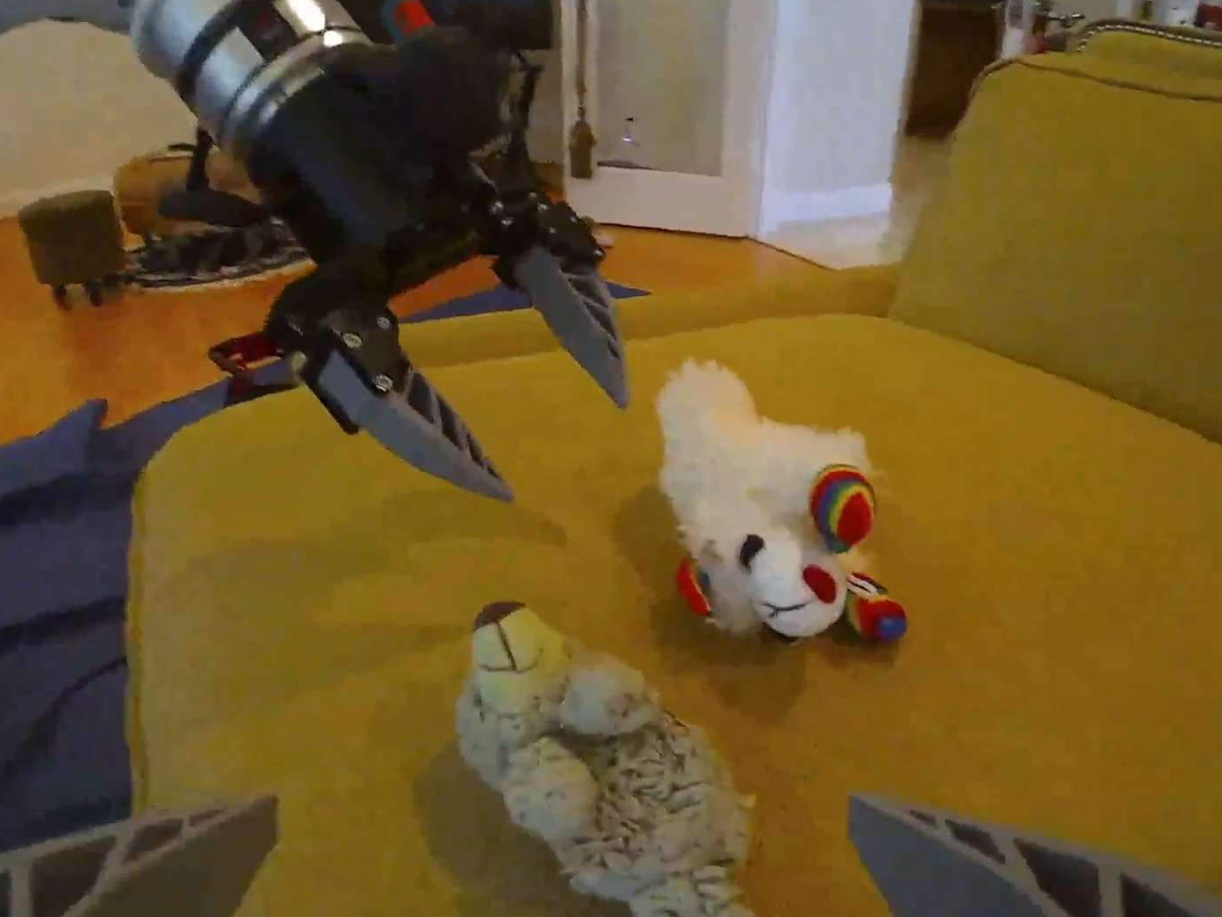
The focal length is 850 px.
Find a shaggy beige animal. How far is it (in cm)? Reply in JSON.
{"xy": [621, 786], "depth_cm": 23.9}
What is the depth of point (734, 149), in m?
3.26
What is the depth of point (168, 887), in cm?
8.7
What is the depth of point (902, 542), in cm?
40.6
